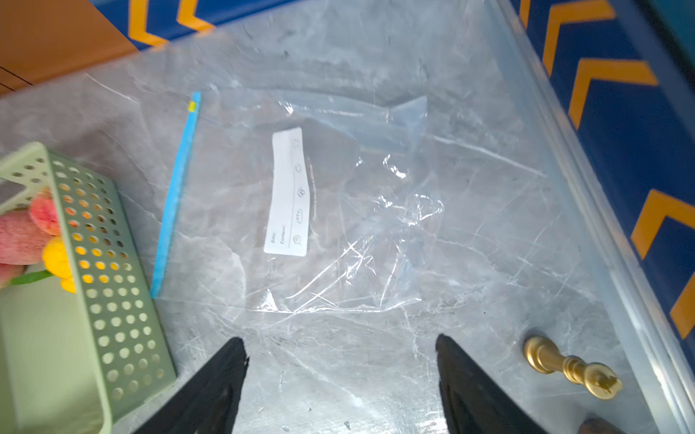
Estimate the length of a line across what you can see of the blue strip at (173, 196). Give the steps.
Real size ≈ 26.4 cm
Edges: (152, 298), (196, 92)
Apparent size = √((196 - 152)² + (298 - 92)²) = 211 px
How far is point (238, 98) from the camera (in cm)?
34.7
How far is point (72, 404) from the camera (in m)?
0.28
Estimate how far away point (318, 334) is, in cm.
27.0
